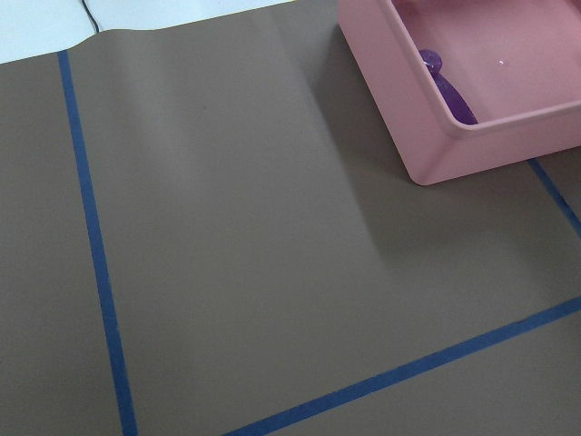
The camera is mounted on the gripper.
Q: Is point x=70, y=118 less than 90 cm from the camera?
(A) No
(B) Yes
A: B
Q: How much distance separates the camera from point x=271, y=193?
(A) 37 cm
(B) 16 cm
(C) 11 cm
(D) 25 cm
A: A
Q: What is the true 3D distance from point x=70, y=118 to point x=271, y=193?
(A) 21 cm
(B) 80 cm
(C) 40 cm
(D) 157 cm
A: A
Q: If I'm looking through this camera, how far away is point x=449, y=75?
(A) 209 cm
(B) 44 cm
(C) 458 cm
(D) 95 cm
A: B
